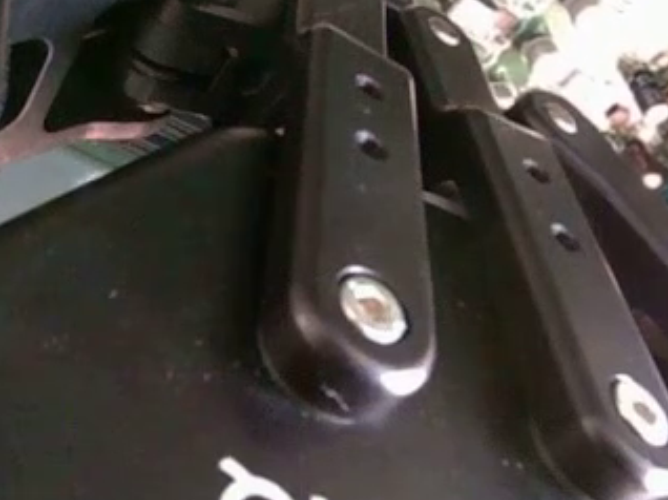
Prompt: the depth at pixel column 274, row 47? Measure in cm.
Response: Approximately 12.5cm.

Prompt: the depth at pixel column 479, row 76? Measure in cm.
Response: Approximately 13.5cm.

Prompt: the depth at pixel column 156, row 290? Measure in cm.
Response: Approximately 7.6cm.

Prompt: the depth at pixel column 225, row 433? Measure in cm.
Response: Approximately 6.9cm.

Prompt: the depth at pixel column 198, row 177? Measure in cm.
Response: Approximately 9.0cm.

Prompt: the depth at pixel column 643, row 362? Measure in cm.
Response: Approximately 9.4cm.

